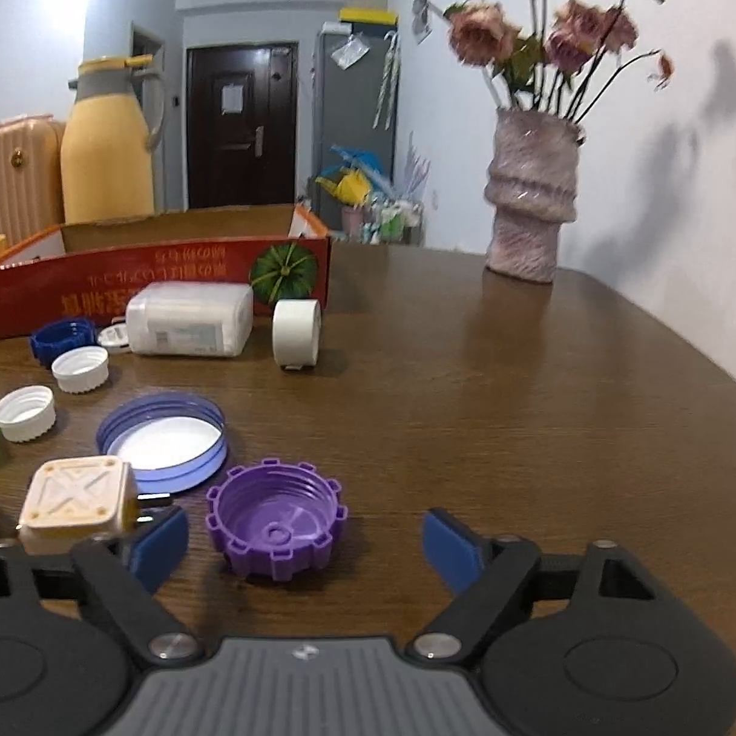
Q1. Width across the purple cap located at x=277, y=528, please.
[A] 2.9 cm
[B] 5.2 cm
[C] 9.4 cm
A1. [B] 5.2 cm

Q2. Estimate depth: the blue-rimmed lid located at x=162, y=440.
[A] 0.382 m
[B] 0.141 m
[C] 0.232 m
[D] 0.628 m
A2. [C] 0.232 m

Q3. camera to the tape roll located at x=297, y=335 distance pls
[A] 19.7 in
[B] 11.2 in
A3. [B] 11.2 in

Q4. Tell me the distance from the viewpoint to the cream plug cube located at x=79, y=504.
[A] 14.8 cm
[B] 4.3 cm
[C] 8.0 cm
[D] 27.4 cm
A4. [A] 14.8 cm

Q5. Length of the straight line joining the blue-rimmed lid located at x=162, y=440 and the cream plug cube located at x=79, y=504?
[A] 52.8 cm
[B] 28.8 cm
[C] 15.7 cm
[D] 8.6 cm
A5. [D] 8.6 cm

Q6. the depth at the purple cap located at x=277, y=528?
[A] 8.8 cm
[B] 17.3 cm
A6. [B] 17.3 cm

